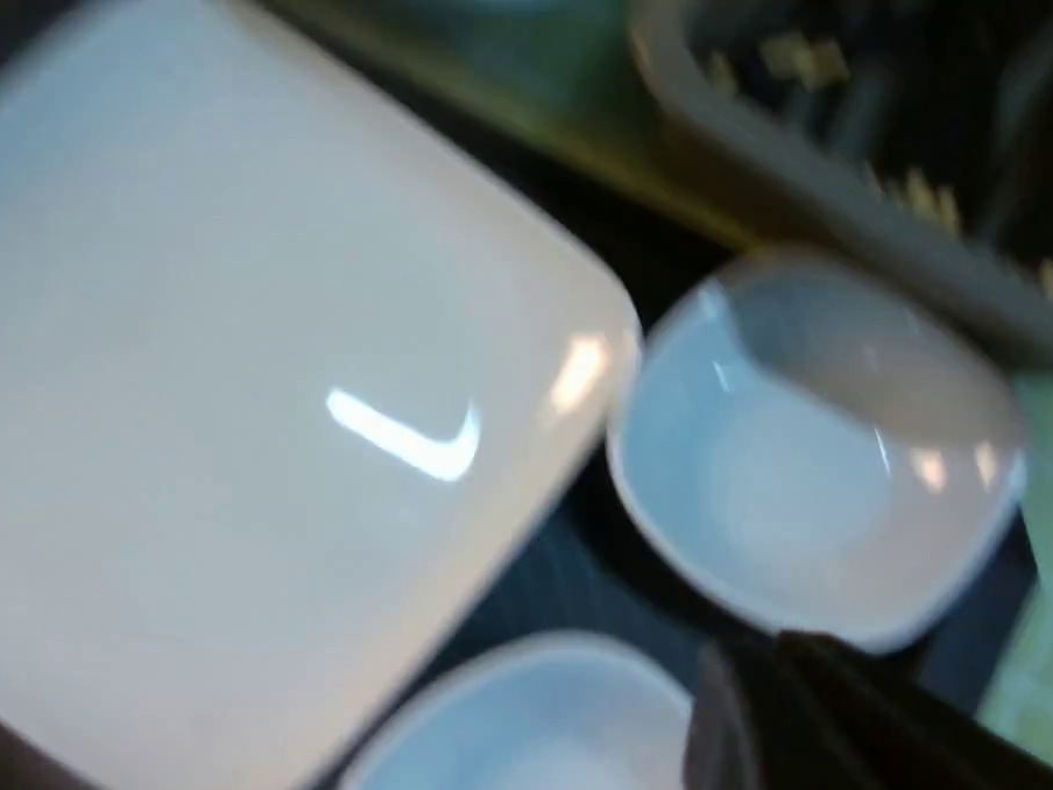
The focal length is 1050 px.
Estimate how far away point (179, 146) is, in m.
0.382
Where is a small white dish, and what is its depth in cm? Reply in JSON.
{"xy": [814, 444], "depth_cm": 37.3}
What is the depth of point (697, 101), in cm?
30.9
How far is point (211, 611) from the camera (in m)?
0.346
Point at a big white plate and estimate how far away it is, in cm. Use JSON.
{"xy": [153, 409], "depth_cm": 36.0}
